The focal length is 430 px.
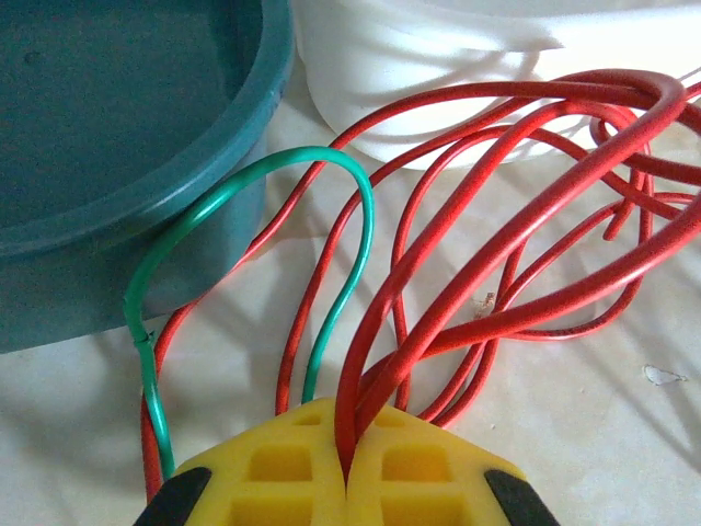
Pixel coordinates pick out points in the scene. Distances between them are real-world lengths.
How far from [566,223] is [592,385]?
2.13 inches

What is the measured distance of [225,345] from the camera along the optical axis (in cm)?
12.0

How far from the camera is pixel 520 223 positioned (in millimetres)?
60

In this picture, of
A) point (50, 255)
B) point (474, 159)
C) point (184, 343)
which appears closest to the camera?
point (50, 255)

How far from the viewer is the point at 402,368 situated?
2.56 inches

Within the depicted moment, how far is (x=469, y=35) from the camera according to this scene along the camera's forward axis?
0.084m

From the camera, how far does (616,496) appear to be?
0.363ft

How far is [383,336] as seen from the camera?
124mm

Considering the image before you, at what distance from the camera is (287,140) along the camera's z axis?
151 millimetres

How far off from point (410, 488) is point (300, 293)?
0.245ft

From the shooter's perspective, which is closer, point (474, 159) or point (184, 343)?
point (184, 343)

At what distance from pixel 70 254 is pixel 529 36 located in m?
0.091

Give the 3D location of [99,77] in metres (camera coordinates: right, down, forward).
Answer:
(-0.086, -0.067, 0.151)

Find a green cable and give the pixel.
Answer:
(367,223)

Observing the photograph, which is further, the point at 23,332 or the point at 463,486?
the point at 23,332

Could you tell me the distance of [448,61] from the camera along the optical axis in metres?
0.092

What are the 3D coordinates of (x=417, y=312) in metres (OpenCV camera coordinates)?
(0.022, 0.014, 0.128)

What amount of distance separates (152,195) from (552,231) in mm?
127
